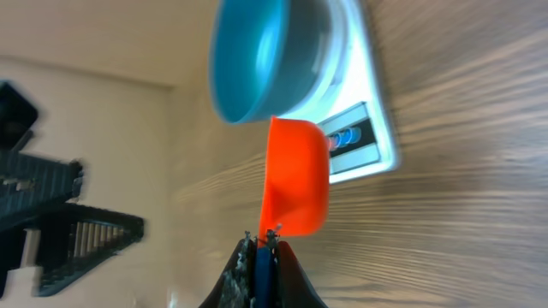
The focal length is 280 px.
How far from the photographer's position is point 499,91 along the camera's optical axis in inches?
7.05

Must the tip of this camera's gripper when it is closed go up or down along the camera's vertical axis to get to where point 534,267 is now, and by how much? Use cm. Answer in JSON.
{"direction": "down", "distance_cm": 3.2}

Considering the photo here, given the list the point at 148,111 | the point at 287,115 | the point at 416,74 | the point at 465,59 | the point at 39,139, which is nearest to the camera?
the point at 465,59

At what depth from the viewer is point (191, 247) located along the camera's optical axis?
2.373ft

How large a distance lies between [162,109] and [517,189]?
0.988 m

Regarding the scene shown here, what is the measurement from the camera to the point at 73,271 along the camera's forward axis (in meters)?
0.192

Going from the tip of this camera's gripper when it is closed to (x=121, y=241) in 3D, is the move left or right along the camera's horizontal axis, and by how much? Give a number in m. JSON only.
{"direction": "left", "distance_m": 0.109}

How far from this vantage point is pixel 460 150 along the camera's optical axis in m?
0.197

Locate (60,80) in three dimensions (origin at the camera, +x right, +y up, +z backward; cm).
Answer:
(-61.9, 21.1, -80.8)

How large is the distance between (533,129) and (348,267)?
0.190 m

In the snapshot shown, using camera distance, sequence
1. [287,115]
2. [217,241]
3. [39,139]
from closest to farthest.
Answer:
[287,115]
[217,241]
[39,139]

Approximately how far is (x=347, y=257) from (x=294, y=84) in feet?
0.592

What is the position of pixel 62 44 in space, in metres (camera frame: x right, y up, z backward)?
(-0.523, 0.271, -0.691)

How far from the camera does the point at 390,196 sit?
0.243 meters

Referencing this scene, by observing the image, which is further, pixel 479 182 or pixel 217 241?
pixel 217 241

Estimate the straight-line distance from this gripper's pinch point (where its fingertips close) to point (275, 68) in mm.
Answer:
160

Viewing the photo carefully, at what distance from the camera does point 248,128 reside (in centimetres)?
47.3

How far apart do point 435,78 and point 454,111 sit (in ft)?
0.101

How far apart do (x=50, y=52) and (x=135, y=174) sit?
40.8 centimetres

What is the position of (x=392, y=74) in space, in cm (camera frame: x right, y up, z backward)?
(10.7, 7.0, -24.5)

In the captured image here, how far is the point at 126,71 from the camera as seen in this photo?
0.836m

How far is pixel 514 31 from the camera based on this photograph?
174 mm

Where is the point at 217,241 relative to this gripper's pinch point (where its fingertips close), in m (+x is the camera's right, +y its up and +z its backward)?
(-0.110, -0.148, -0.476)

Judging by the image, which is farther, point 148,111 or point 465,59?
point 148,111

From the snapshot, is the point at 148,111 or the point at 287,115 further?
the point at 148,111

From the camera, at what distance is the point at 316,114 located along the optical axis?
294 millimetres

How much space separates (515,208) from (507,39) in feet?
0.352
